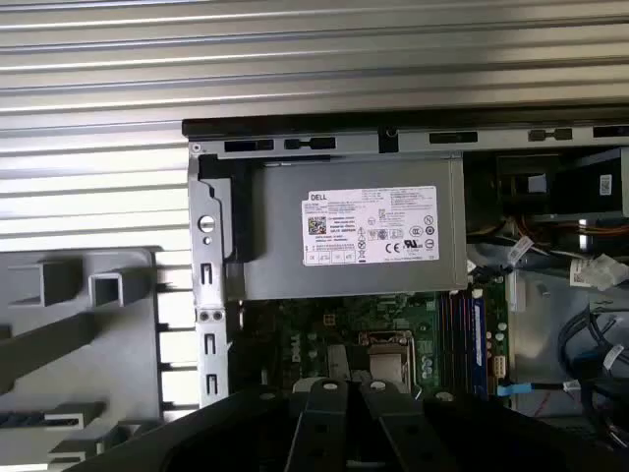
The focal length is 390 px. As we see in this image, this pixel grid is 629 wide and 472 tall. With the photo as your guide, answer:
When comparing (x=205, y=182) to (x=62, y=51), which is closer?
(x=205, y=182)

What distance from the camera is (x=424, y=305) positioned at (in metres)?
0.369

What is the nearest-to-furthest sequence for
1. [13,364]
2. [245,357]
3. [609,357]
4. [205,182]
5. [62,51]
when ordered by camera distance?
[205,182] → [245,357] → [13,364] → [609,357] → [62,51]

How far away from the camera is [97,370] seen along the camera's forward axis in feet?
1.231

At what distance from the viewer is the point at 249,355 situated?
239mm

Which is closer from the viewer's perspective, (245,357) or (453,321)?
(245,357)

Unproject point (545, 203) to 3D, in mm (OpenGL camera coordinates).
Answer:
(179, 29, -299)

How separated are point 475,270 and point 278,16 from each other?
12.12 inches

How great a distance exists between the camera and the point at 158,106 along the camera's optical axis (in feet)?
1.227

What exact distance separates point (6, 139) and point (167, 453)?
1.403 ft

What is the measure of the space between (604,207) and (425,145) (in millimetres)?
126

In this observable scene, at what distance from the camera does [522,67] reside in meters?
0.370

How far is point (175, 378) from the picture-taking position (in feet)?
1.251

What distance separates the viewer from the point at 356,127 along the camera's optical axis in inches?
8.32

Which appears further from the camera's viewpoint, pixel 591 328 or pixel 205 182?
pixel 591 328

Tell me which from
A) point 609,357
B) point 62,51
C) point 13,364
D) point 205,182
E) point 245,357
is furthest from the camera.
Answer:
point 62,51

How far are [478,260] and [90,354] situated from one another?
15.28 inches

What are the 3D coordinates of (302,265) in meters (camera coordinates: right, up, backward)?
(-0.007, -0.015, -0.223)

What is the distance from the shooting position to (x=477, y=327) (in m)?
0.350

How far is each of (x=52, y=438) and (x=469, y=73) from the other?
1.761 feet

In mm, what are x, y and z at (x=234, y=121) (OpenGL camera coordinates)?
(-44, 65, -214)

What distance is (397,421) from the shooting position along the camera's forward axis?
0.094m

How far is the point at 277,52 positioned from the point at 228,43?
4.8 centimetres
